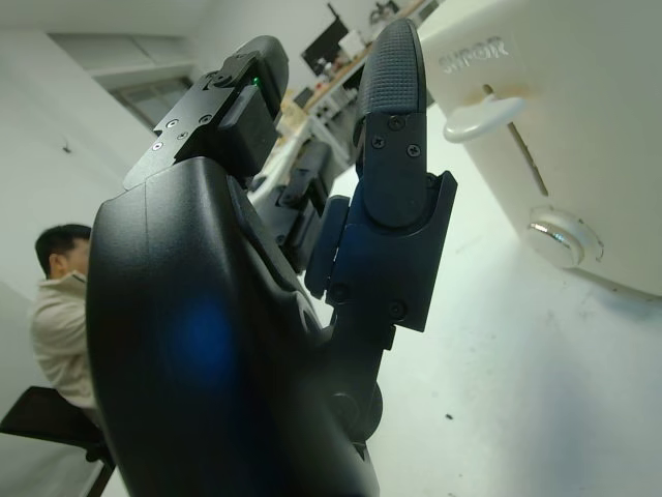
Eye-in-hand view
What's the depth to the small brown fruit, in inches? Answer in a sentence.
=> I can't see the small brown fruit here.
Find a lever. Give the pixel, then the depth in inches.
=> (482, 115), 4.5in
The spot at (113, 161) and the spot at (454, 280): which is further from the camera? Answer in a sentence.
=> Of the spot at (113, 161) and the spot at (454, 280), the one with the larger depth is the spot at (113, 161).
